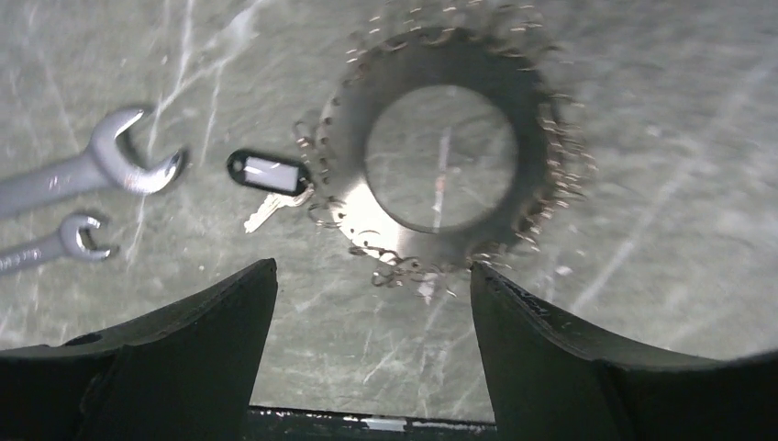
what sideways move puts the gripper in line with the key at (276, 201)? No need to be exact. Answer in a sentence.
With respect to the gripper tips, the lateral displacement of the key at (276, 201) is 6 cm to the left.

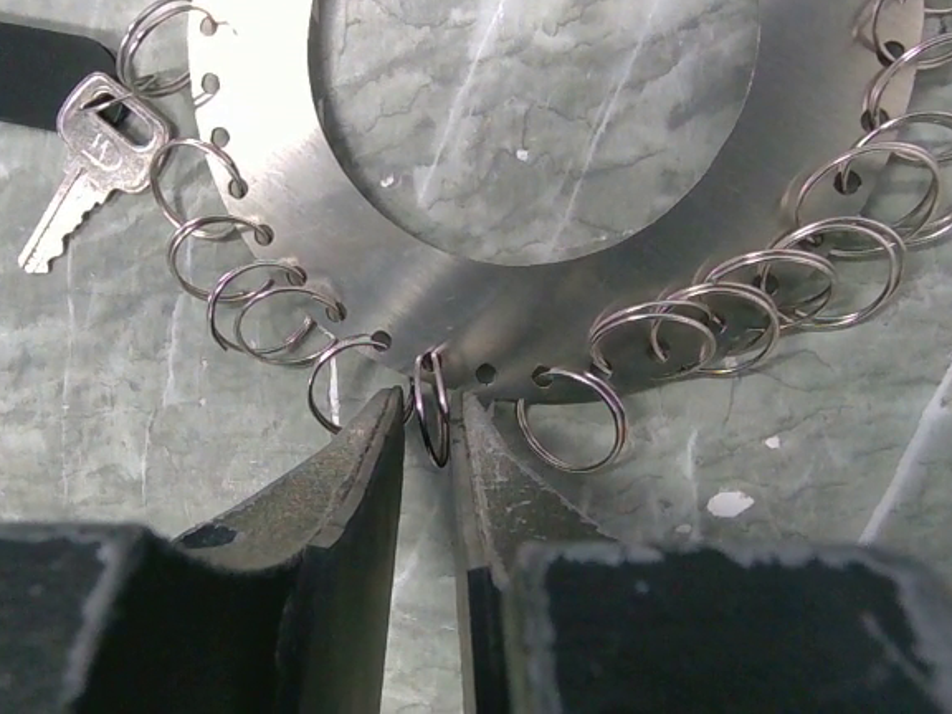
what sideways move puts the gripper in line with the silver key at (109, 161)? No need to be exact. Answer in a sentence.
With respect to the gripper tips, the lateral displacement of the silver key at (109, 161) is 7 cm to the left.

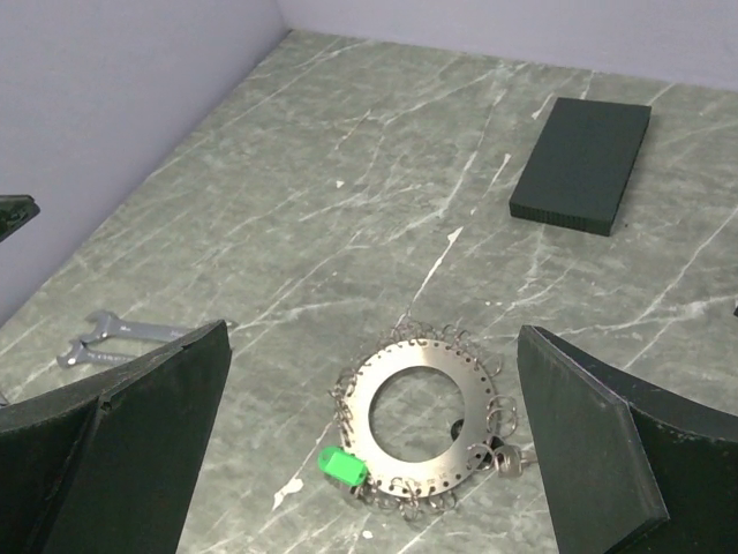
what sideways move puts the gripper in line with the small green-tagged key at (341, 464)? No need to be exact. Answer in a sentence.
With respect to the gripper tips, the lateral displacement of the small green-tagged key at (341, 464) is 4 cm to the left.

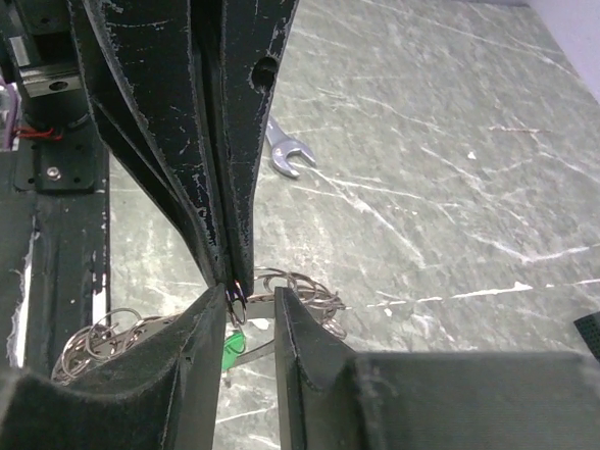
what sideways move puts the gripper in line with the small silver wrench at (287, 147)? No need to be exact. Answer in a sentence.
With respect to the gripper tips, the lateral displacement of the small silver wrench at (287, 147) is 3 cm to the right.

